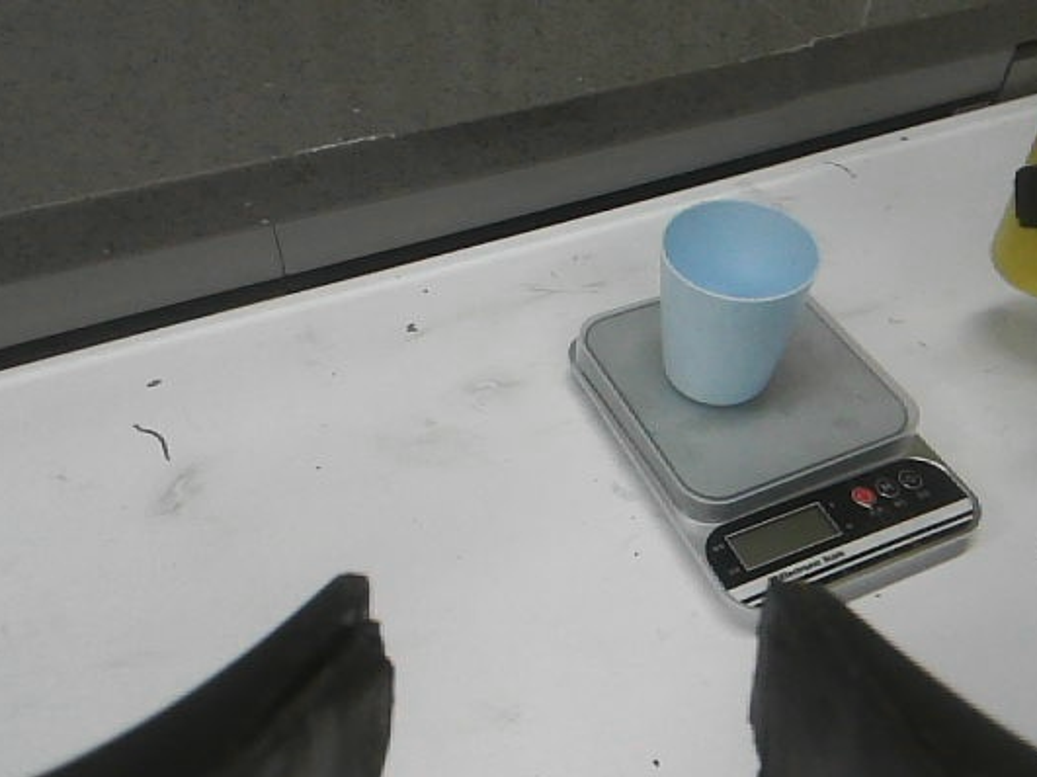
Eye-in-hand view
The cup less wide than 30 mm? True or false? false
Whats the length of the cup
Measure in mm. 100 mm
